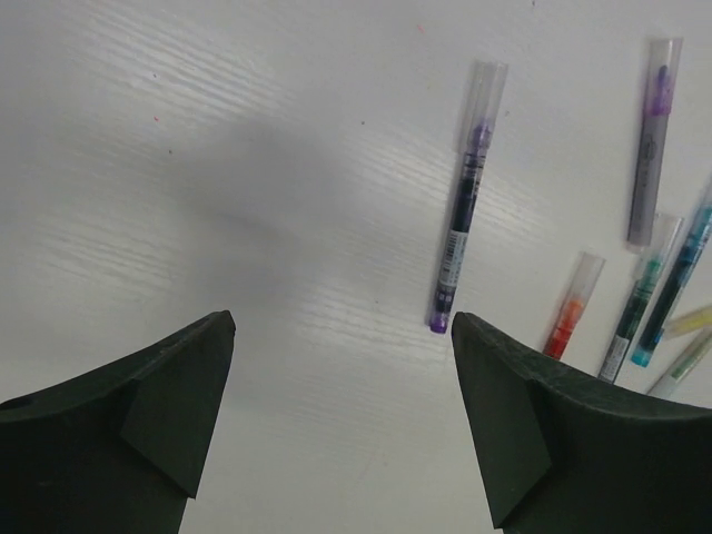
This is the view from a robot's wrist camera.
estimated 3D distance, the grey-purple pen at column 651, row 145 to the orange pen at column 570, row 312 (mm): 105
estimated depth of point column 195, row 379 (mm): 118
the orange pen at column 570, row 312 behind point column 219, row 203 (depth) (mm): 68
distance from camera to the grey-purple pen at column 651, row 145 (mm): 245
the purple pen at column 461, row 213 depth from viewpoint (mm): 226
